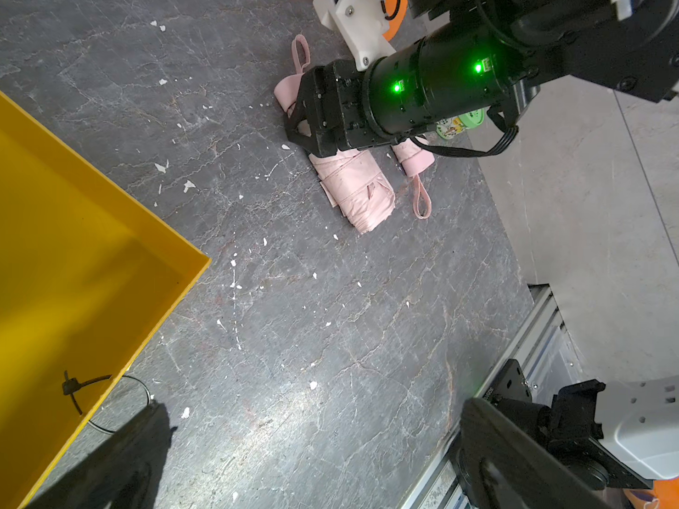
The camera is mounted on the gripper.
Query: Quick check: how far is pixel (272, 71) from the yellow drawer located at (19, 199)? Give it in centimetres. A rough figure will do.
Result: 25cm
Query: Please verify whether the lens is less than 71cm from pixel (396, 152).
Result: Yes
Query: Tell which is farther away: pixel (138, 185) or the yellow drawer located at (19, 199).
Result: Pixel (138, 185)
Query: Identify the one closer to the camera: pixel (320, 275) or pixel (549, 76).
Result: Pixel (549, 76)
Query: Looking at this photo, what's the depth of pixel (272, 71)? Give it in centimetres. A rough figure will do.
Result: 33cm
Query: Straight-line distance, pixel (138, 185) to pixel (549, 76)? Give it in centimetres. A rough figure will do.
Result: 28cm
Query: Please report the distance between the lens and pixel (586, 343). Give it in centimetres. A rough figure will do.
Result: 65cm
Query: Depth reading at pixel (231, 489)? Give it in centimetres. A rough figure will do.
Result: 23cm
